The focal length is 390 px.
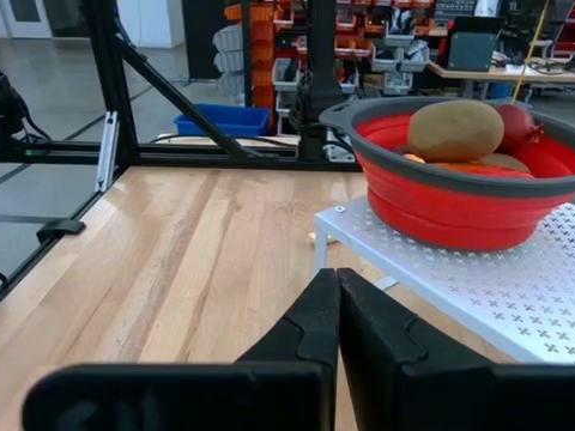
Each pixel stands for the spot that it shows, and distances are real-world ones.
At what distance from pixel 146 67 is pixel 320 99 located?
30.7 centimetres

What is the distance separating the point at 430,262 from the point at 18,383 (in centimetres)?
37.8

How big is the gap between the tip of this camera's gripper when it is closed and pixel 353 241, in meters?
0.214

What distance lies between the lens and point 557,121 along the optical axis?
0.332m

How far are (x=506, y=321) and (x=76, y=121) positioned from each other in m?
3.853

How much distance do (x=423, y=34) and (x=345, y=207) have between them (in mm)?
2113

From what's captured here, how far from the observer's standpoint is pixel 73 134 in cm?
313.0

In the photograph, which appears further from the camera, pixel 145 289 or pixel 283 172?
pixel 283 172

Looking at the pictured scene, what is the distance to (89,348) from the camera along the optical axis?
38.7 centimetres

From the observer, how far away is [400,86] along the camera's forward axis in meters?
2.173

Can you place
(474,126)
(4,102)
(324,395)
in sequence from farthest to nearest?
(4,102) > (474,126) > (324,395)

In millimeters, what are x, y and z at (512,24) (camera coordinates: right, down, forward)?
(1494, -1271, 2509)

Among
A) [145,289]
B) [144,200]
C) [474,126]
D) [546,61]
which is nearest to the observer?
[474,126]

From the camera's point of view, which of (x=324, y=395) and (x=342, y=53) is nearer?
(x=324, y=395)

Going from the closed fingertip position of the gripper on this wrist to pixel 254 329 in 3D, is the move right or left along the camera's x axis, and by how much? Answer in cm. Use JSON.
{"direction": "left", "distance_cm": 4.8}

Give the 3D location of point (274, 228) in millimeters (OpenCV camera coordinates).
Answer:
(-19, 19, 582)

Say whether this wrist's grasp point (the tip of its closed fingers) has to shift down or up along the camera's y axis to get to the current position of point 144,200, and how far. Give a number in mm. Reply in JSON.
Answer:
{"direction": "up", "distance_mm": 44}

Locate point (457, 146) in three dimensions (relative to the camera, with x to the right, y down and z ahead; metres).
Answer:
(0.133, -0.054, 0.298)

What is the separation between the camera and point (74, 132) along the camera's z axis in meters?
3.183

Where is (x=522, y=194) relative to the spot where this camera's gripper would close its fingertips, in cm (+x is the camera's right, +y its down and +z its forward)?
(13.1, -3.2, 12.3)

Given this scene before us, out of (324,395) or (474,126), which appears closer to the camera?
(324,395)

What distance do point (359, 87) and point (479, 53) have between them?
66.3cm

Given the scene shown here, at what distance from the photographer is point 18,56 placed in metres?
5.463

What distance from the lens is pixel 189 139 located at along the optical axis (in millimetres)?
861

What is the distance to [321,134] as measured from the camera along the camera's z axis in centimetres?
73.9

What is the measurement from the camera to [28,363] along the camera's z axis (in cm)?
37.1

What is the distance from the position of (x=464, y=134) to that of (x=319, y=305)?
0.860 ft
